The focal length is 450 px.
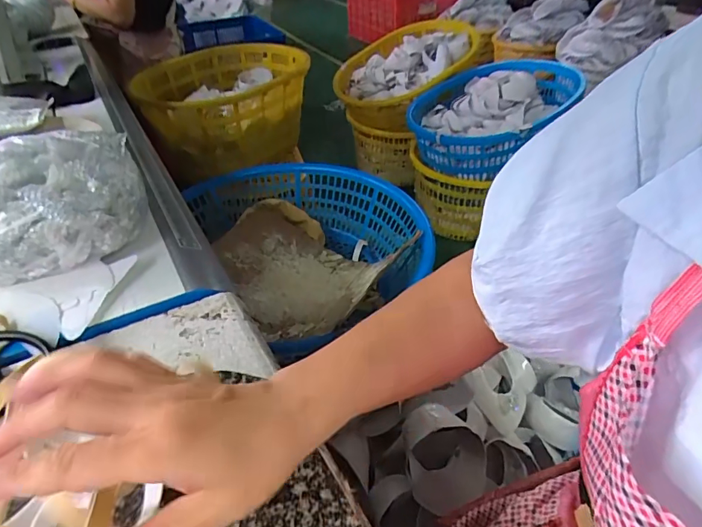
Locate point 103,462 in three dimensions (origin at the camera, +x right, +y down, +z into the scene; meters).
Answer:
(-0.099, 0.079, 0.178)

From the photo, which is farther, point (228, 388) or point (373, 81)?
point (373, 81)

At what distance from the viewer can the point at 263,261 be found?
2.957 feet

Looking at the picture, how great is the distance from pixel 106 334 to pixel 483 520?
0.398 metres

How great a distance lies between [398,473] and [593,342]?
0.577 m

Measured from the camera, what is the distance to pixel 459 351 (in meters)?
0.313

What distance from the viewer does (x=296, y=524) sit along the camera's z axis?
26.3cm

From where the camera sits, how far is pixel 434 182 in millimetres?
1613

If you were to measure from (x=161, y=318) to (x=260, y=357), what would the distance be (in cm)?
10.7

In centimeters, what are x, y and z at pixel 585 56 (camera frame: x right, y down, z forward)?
(122.1, -107.7, 241.0)

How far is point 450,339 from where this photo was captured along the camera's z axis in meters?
0.301

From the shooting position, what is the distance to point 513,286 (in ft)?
0.884

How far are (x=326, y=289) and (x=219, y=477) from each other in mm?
664

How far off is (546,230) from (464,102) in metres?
1.536

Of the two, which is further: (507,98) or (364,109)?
(364,109)

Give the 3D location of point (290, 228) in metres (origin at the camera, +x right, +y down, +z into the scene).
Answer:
(-0.132, -0.076, 0.984)

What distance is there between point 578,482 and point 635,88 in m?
0.321

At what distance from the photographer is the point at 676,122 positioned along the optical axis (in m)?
0.191

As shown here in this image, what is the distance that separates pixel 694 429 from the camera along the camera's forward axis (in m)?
0.174

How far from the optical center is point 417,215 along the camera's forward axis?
851 millimetres

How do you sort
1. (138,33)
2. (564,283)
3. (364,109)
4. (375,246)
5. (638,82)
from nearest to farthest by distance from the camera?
(638,82), (564,283), (375,246), (138,33), (364,109)

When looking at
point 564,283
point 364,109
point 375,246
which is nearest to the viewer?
point 564,283

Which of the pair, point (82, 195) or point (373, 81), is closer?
point (82, 195)
